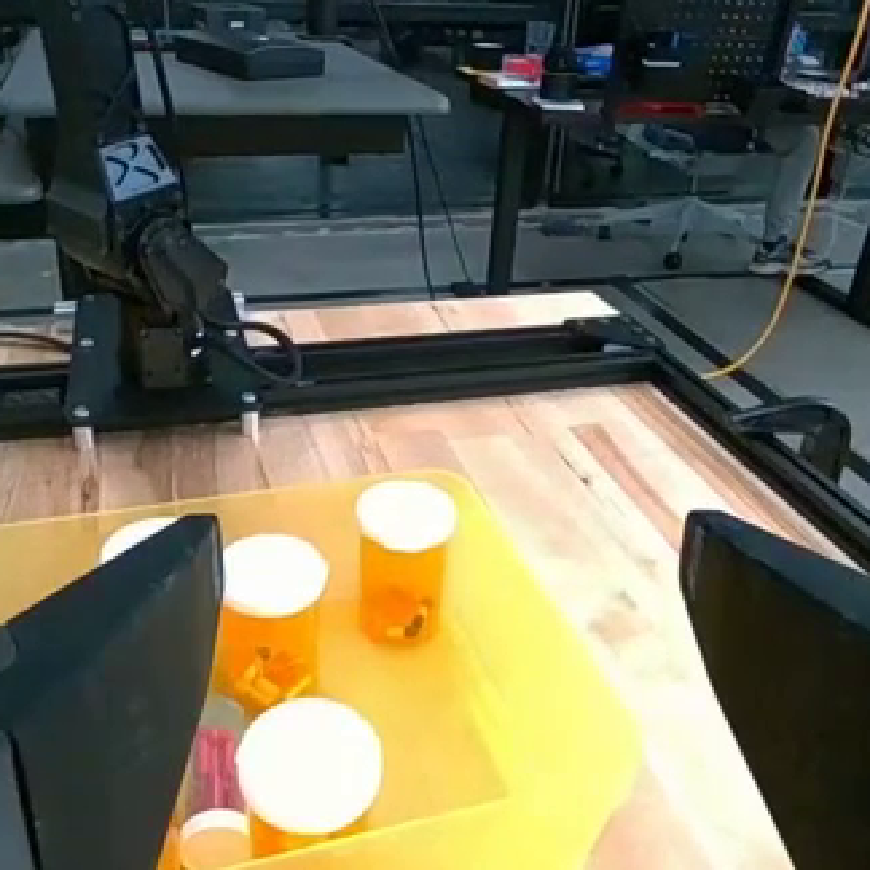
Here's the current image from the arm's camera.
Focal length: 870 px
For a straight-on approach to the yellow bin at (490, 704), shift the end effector 36 millimeters to the right and 198 millimeters down.
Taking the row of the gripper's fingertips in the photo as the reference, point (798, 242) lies above it.
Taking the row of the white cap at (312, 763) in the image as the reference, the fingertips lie above it.
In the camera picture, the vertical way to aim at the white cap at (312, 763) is down.
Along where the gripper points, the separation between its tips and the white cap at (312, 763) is 113 millimeters.
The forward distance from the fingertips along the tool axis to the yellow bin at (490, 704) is 206 millimeters.
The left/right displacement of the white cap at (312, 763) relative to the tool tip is 31 millimeters to the left.
